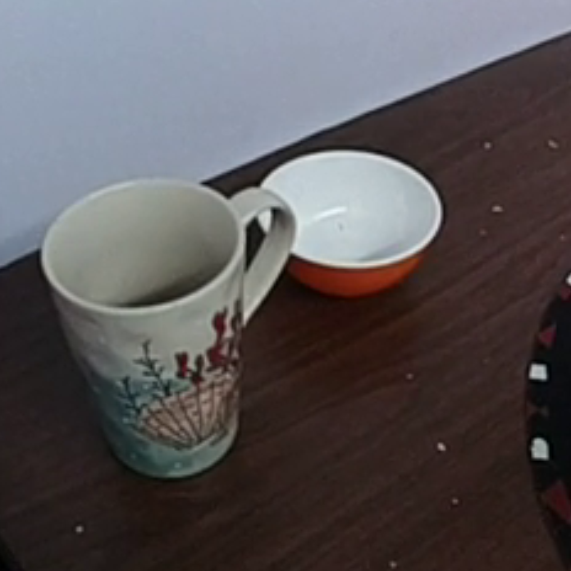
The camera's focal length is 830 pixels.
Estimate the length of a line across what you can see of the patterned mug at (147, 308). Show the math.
Actual span ≈ 13.8 cm
Endpoints: (108, 440), (186, 183)
Span in pixels = √((186 - 108)² + (440 - 183)²) = 269 px
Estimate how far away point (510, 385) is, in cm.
47.7
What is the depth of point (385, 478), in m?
0.427
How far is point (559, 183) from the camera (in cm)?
63.6
